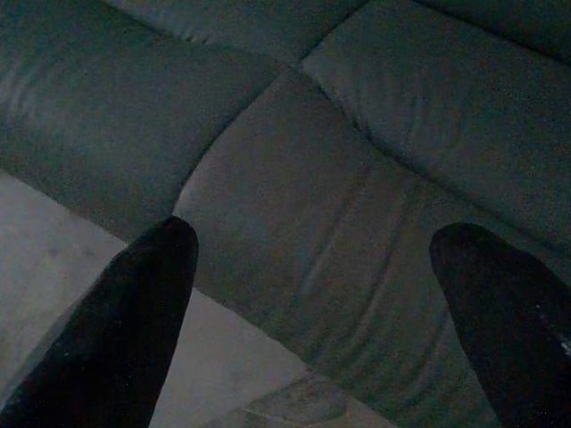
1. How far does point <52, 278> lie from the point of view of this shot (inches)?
roughly 28.4 in
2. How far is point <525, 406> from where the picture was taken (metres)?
roughly 0.066 m
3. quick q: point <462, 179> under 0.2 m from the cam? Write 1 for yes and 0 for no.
0
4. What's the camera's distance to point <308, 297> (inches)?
roughly 12.6 in
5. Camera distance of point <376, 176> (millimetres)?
roughly 366 mm
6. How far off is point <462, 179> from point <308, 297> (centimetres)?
roughly 21.9 cm
